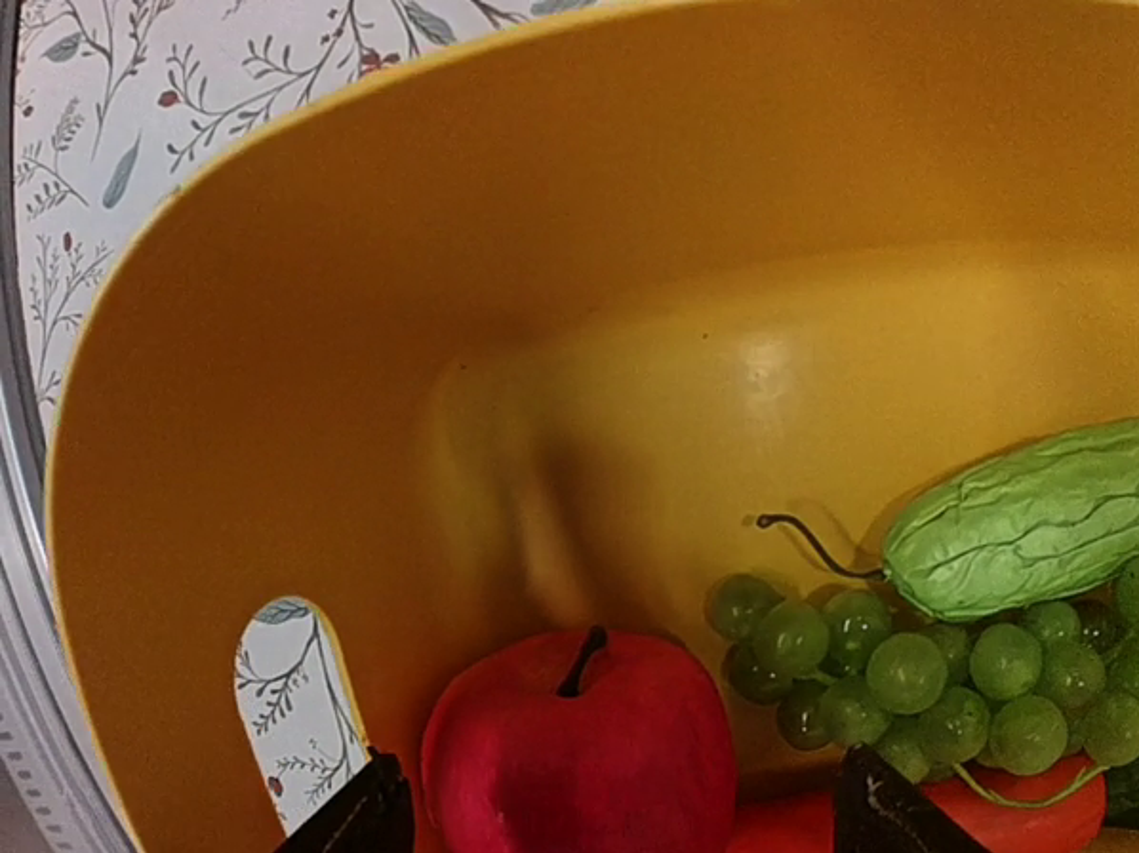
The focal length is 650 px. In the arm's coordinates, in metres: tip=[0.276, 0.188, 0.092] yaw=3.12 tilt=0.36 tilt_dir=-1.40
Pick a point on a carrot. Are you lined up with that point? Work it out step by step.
Carrot: pixel (1010, 815)
Where the gripper would land: (630, 697)
Offset right in the image ≈ 0.102 m
Offset up in the image ≈ -0.052 m
Image right, in the arm's axes = (cos(yaw), sin(yaw)) = (cos(3.12), sin(3.12)) = (-1.000, 0.022)
Image up, in the arm's axes = (-sin(yaw), cos(yaw)) = (-0.022, -1.000)
Move = offset right · image right + offset up · image up = 0.102 · (-1.000, 0.022) + (-0.052) · (-0.022, -1.000) = (-0.101, 0.054) m
Goal = tip + move = (0.276, 0.188) + (-0.101, 0.054) = (0.175, 0.242) m
Length of the move = √((-0.101)² + 0.054²) = 0.115 m
Lined up (within 0.02 m)? 0.115 ≥ 0.02, so no
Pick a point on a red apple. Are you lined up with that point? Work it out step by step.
Red apple: pixel (581, 779)
Where the gripper would land: (630, 697)
Offset right in the image ≈ -0.009 m
Offset up in the image ≈ -0.010 m
Image right, in the arm's axes = (cos(yaw), sin(yaw)) = (cos(3.12), sin(3.12)) = (-1.000, 0.022)
Image up, in the arm's axes = (-sin(yaw), cos(yaw)) = (-0.022, -1.000)
Move = offset right · image right + offset up · image up = -0.009 · (-1.000, 0.022) + (-0.010) · (-0.022, -1.000) = (0.009, 0.010) m
Goal = tip + move = (0.276, 0.188) + (0.009, 0.010) = (0.285, 0.198) m
Length of the move = √(0.009² + 0.010²) = 0.013 m
Lined up (within 0.02 m)? 0.013 < 0.02, so yes
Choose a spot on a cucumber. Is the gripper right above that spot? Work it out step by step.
Cucumber: pixel (1058, 515)
Where the gripper would land: (630, 697)
Offset right in the image ≈ 0.099 m
Offset up in the image ≈ 0.033 m
Image right, in the arm's axes = (cos(yaw), sin(yaw)) = (cos(3.12), sin(3.12)) = (-1.000, 0.022)
Image up, in the arm's axes = (-sin(yaw), cos(yaw)) = (-0.022, -1.000)
Move = offset right · image right + offset up · image up = 0.099 · (-1.000, 0.022) + 0.033 · (-0.022, -1.000) = (-0.100, -0.031) m
Goal = tip + move = (0.276, 0.188) + (-0.100, -0.031) = (0.176, 0.157) m
Length of the move = √((-0.100)² + (-0.031)²) = 0.105 m
Lined up (within 0.02 m)? 0.105 ≥ 0.02, so no
